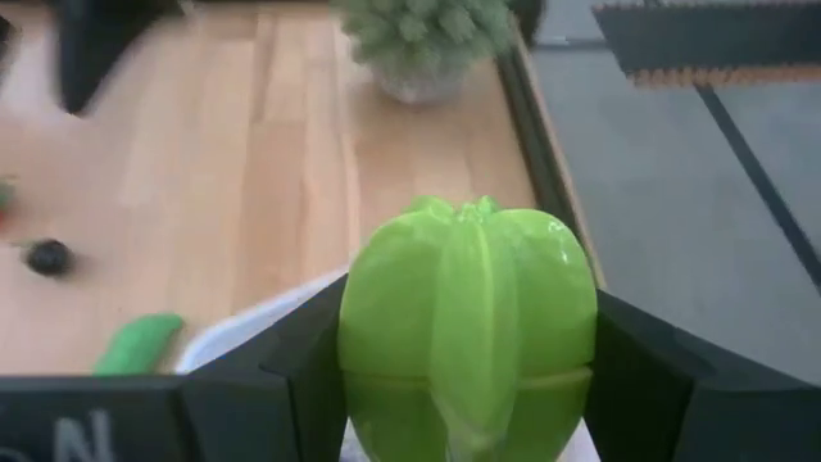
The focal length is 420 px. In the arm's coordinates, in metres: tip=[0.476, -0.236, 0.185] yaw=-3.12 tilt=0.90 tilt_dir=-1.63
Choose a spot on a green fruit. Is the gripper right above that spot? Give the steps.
Green fruit: at (468, 315)
Going straight down, the gripper lands at: (449, 299)
Gap right in the picture ≈ -0.004 m
Gap up in the picture ≈ -0.017 m
Picture right, in the arm's axes = (cos(yaw), sin(yaw)) = (cos(-3.12), sin(-3.12)) = (-1.000, -0.022)
Picture up, in the arm's axes = (-sin(yaw), cos(yaw)) = (0.022, -1.000)
Move = gap right × picture right + gap up × picture up = -0.004 × (-1.000, -0.022) + (-0.017) × (0.022, -1.000) = (0.004, 0.017) m
Goal = tip + move = (0.476, -0.236) + (0.004, 0.017) = (0.480, -0.219) m
Length of the move = √(0.004² + 0.017²) = 0.017 m
Lined up (within 0.02 m)? 0.017 < 0.02, so yes
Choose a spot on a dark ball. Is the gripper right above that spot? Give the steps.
Dark ball: at (49, 258)
Going straight down, the gripper lands at: (449, 299)
Gap right in the picture ≈ -0.240 m
Gap up in the picture ≈ 0.085 m
Picture right, in the arm's axes = (cos(yaw), sin(yaw)) = (cos(-3.12), sin(-3.12)) = (-1.000, -0.022)
Picture up, in the arm's axes = (-sin(yaw), cos(yaw)) = (0.022, -1.000)
Move = gap right × picture right + gap up × picture up = -0.240 × (-1.000, -0.022) + 0.085 × (0.022, -1.000) = (0.242, -0.080) m
Goal = tip + move = (0.476, -0.236) + (0.242, -0.080) = (0.718, -0.316) m
Length of the move = √(0.242² + (-0.080)²) = 0.255 m
Lined up (within 0.02 m)? 0.255 ≥ 0.02, so no
